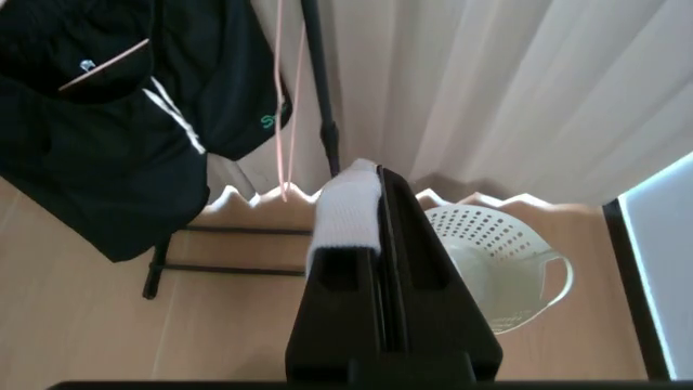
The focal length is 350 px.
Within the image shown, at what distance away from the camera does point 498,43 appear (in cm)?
74.2

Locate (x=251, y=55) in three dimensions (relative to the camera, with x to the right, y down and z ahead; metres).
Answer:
(-0.170, -0.258, 0.651)

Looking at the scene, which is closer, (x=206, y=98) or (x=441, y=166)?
(x=206, y=98)

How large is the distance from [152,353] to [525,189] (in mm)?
1511

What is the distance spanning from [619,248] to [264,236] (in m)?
1.381

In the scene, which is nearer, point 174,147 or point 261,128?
point 174,147

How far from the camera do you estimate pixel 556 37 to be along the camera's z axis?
707 millimetres

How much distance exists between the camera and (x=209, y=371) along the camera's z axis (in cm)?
122.4

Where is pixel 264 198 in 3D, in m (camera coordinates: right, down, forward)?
(-0.341, 0.015, 1.522)

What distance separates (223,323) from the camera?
129.9cm

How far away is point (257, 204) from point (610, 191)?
138.3cm

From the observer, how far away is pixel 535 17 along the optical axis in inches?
26.46

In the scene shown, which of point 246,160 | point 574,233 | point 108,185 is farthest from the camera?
point 574,233

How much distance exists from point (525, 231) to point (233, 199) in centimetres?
113.3

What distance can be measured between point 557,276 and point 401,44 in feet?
2.693

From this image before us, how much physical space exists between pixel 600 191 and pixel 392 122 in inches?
34.67

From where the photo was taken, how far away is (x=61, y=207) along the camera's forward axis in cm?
60.3

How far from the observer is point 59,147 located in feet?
1.677

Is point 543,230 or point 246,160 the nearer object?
point 246,160

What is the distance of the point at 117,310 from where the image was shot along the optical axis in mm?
1334

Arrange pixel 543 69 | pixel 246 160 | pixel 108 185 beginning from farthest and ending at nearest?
pixel 246 160 > pixel 543 69 > pixel 108 185

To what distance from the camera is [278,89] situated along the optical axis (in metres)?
0.769

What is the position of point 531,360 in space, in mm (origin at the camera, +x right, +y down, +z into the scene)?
(640, 564, 1196)
